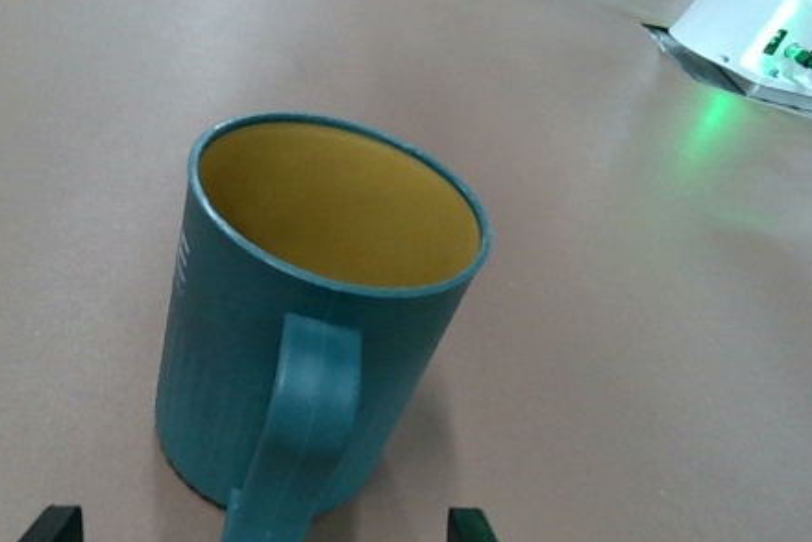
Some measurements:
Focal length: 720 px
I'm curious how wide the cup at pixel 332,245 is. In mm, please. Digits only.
68
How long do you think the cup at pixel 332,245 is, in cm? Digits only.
11.6
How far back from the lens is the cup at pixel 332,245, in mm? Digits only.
230
